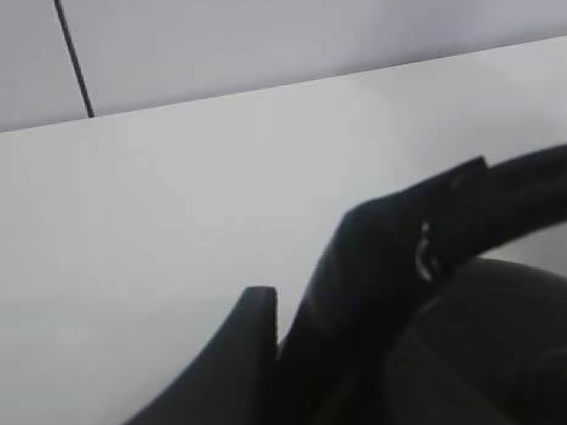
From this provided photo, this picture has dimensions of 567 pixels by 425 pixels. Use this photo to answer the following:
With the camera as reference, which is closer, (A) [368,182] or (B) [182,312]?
(B) [182,312]

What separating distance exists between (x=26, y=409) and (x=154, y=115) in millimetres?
215

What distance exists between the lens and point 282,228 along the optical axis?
0.341 metres

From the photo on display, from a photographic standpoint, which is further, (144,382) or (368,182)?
(368,182)

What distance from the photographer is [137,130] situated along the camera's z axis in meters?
0.410

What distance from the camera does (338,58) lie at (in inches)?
17.58

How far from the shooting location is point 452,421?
0.072 meters

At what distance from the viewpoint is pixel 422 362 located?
8.7cm

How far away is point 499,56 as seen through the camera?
18.29 inches

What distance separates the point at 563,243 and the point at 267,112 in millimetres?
211

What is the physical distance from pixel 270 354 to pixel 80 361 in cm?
21.4

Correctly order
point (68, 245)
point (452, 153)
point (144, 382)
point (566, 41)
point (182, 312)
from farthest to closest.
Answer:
point (566, 41) → point (452, 153) → point (68, 245) → point (182, 312) → point (144, 382)

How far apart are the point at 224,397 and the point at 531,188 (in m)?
0.046

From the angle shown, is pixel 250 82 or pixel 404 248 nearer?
pixel 404 248

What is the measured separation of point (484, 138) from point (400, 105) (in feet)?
0.210

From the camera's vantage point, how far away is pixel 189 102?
43.3 centimetres

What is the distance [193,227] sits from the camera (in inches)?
13.57

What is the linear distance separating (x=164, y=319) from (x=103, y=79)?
18.3 cm

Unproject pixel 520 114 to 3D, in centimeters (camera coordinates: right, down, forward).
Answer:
(16.5, -6.8, 40.9)

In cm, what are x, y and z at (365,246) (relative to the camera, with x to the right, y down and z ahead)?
(1.1, 0.5, 8.0)

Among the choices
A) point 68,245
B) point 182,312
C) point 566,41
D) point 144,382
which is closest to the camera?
point 144,382

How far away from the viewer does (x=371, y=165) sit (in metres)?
0.377

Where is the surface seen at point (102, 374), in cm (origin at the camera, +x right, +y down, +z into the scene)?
(-8.2, 7.3, 28.2)
